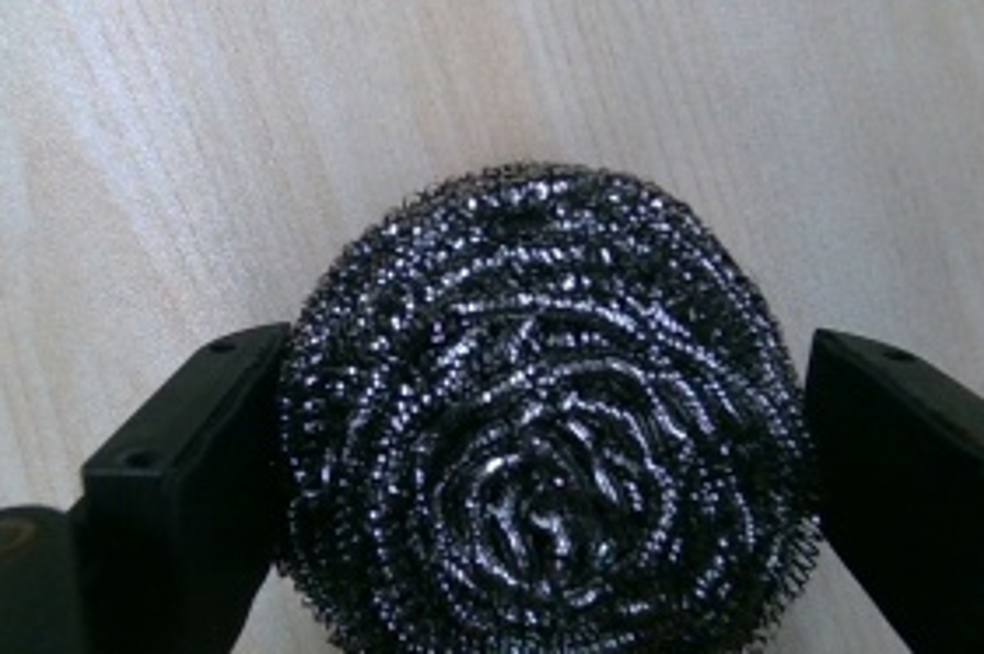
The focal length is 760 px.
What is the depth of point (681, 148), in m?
0.108
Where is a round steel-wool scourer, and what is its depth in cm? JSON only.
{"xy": [551, 473], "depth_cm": 7.2}
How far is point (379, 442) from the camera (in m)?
0.075
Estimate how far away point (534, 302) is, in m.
0.073
